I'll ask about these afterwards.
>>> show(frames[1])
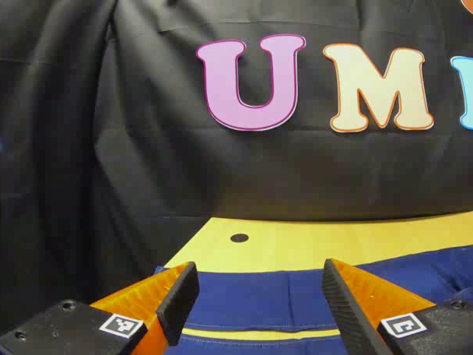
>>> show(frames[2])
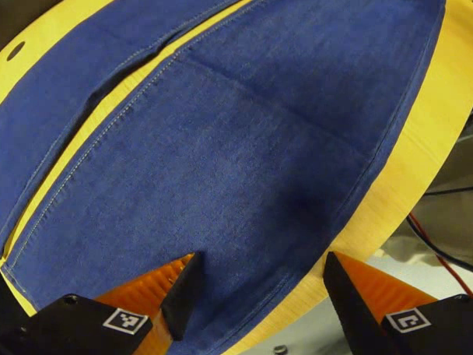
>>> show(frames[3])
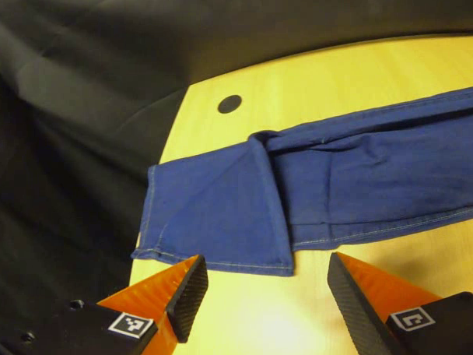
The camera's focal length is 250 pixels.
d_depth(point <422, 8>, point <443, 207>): 6.5 centimeters
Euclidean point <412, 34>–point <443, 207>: 41.0 centimeters
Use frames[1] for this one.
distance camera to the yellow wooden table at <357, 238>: 57.3 centimeters
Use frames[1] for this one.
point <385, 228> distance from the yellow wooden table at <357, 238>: 11.7 centimeters
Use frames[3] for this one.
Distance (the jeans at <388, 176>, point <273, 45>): 34.9 centimeters
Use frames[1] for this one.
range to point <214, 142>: 68.5 centimeters
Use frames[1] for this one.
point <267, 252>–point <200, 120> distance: 43.2 centimeters
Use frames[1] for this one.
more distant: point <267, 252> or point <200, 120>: point <200, 120>
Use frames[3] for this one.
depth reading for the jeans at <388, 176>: 24.1 centimeters
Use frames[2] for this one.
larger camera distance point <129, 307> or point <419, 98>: point <419, 98>
